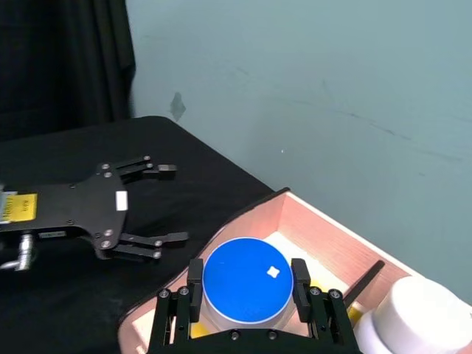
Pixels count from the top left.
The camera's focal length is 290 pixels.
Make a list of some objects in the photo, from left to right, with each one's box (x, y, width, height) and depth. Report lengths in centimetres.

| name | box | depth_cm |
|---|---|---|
| black curtain | [0, 0, 135, 141] | 85.4 |
| pink wooden box | [119, 192, 301, 162] | 27.1 |
| white plastic bottle | [355, 277, 117, 77] | 13.5 |

